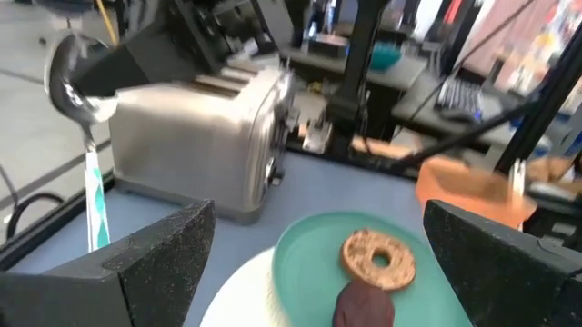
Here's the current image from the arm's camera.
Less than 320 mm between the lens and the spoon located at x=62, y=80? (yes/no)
Yes.
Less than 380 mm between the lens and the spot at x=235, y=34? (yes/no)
Yes.
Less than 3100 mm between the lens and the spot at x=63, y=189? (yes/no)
Yes.
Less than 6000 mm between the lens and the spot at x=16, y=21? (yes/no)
Yes.
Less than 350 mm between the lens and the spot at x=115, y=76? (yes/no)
Yes.
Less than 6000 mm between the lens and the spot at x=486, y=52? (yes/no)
Yes.
